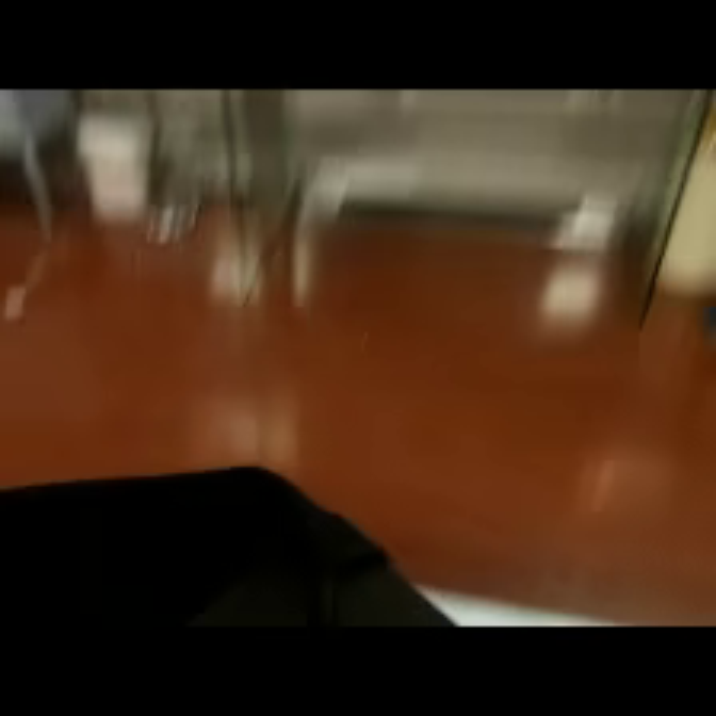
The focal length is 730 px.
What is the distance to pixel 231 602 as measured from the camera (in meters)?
0.140
